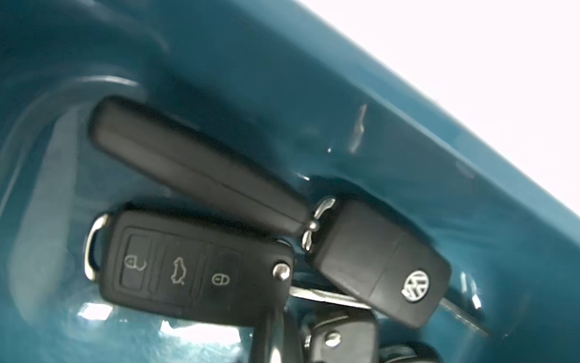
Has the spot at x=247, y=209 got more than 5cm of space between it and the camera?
yes
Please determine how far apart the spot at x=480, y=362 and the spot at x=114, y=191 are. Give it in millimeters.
182mm
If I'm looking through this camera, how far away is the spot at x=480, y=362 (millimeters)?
148mm
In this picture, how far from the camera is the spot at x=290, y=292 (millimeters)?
115mm
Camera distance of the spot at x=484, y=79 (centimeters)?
13.9cm
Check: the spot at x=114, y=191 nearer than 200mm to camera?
yes
